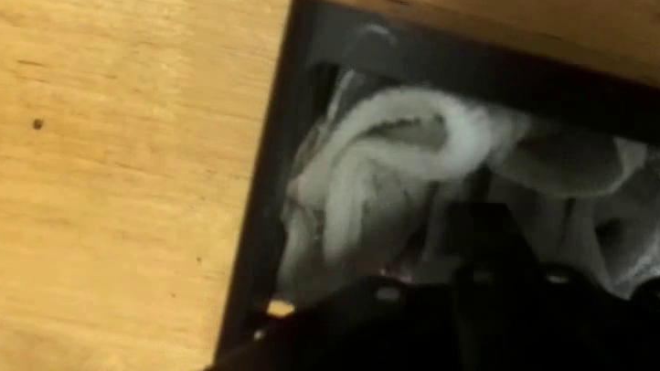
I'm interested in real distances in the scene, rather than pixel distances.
**Question:** What is the distance between the spot at pixel 84,280 and the spot at pixel 6,163, measured point to point? A rough figure will do.
**Answer:** approximately 6 centimeters

**Question:** What's the camera's distance to the spot at pixel 125,180? A rough figure will do.
**Answer:** approximately 27 centimeters

**Question:** Need depth of the spot at pixel 58,224 from the camera. A rough figure will do.
**Answer:** approximately 28 centimeters

**Question:** The spot at pixel 162,230: less than 69 centimeters from camera?
**Answer:** yes

**Question:** Between the spot at pixel 162,230 and the spot at pixel 58,224, how far is it? A rough figure will do.
**Answer:** approximately 4 centimeters

**Question:** If I'm looking through this camera, how far away is the spot at pixel 62,39? A rough figure will do.
**Answer:** approximately 26 centimeters

